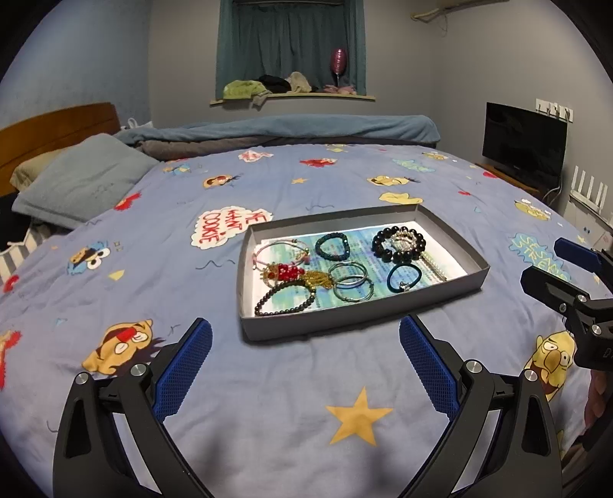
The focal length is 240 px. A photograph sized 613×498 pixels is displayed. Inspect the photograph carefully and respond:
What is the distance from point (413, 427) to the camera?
13.7 cm

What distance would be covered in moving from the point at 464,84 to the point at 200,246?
2.382 m

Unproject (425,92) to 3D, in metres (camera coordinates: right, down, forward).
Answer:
(1.315, -1.772, 1.911)

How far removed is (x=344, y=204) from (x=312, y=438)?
16.30 inches

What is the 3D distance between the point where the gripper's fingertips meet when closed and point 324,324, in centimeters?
9.4

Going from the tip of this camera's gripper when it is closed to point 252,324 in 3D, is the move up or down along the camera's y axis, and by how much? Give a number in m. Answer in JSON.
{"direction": "down", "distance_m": 0.030}

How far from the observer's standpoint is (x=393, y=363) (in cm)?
18.5

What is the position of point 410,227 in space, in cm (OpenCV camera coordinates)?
(18.1, -4.4, 37.8)

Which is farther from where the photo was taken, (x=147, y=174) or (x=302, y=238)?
(x=147, y=174)

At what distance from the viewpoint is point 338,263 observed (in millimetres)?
311

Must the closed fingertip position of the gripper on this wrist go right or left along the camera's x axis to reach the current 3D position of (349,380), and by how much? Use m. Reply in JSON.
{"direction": "right", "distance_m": 0.037}

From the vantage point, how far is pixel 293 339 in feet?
0.716

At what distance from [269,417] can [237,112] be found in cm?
238.9

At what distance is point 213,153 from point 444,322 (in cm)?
115.5

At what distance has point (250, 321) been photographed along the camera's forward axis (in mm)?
203

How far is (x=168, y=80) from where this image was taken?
153.7 centimetres

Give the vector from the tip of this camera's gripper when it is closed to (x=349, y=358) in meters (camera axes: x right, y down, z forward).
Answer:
(0.039, 0.060, 0.065)

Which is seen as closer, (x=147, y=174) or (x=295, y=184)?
(x=295, y=184)

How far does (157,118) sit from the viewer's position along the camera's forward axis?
1.739 meters

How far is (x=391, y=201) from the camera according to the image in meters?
0.475

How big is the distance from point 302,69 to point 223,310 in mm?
2971

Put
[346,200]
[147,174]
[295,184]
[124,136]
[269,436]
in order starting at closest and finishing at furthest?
[269,436]
[346,200]
[295,184]
[147,174]
[124,136]

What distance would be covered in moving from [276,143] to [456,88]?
6.158 ft

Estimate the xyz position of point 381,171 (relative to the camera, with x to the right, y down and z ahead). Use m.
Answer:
(0.232, -0.253, 0.679)

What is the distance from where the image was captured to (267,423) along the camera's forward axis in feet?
0.479

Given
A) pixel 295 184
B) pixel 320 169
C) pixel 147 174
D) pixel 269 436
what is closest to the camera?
pixel 269 436

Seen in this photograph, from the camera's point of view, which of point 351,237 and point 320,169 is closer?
point 351,237
